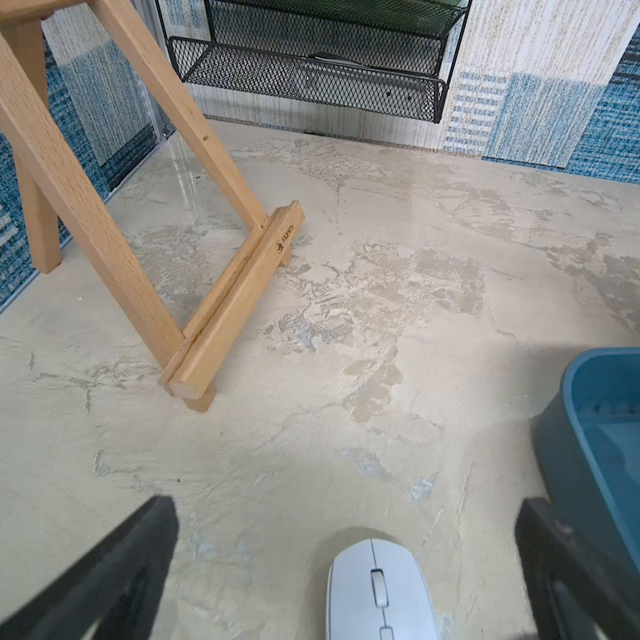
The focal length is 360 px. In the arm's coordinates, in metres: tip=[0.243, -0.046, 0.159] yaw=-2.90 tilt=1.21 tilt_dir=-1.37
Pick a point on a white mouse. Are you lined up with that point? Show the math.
White mouse: at (379, 588)
Spot straight below the gripper: (327, 584)
Gap right in the image ~ 0.027 m
Gap up in the image ~ -0.003 m
Image right, in the arm's axes = (cos(yaw), sin(yaw)) = (cos(-2.90), sin(-2.90)) = (-0.971, -0.239)
Image up, in the arm's axes = (-sin(yaw), cos(yaw)) = (0.239, -0.971)
Move = gap right * image right + gap up * image up = 0.027 * (-0.971, -0.239) + (-0.003) * (0.239, -0.971) = (-0.027, -0.004) m
New position = tip + move = (0.243, -0.046) + (-0.027, -0.004) = (0.216, -0.050) m
Length of the move = sqrt((-0.027)**2 + (-0.004)**2) = 0.027 m
Lined up (within 0.02 m)? 0.027 >= 0.02, so no
